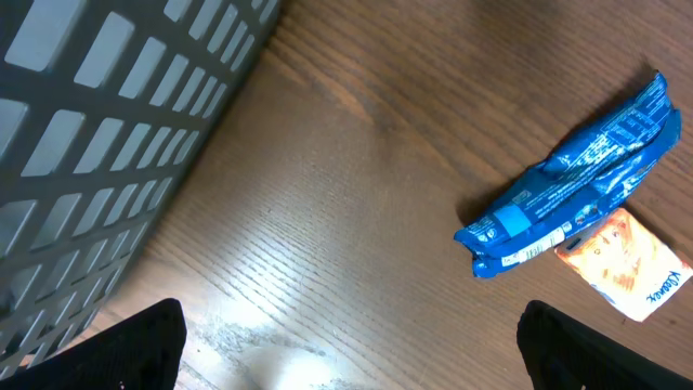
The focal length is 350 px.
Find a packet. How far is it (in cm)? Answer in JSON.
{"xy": [629, 265], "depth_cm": 24.8}
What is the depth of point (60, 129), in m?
0.117
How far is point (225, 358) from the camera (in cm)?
29.6
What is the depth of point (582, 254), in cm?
25.1
